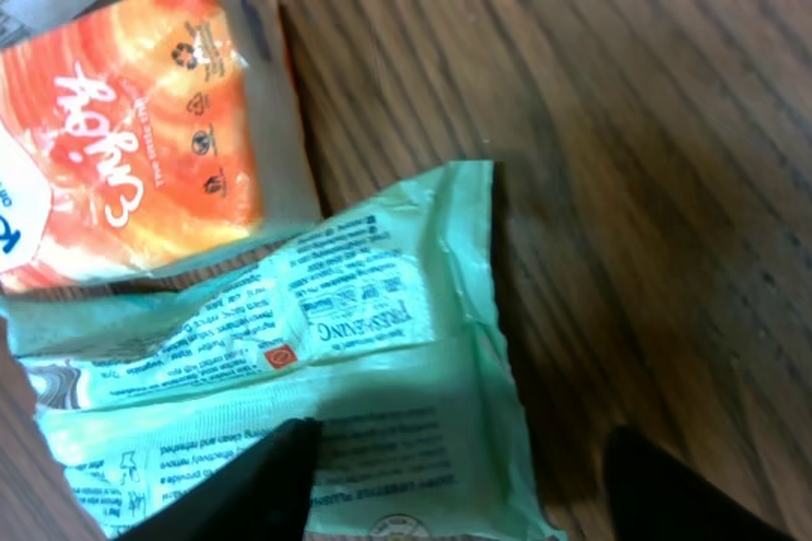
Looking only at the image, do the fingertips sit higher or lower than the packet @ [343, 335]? In the image, the fingertips appear lower than the packet @ [343, 335].
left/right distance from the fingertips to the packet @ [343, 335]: The lateral move that lines the hand up with the packet @ [343, 335] is 0.023 metres to the left.
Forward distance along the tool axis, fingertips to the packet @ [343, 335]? Depth-wise, along the approach, the packet @ [343, 335] lies in front of the fingers by 0.009 metres.
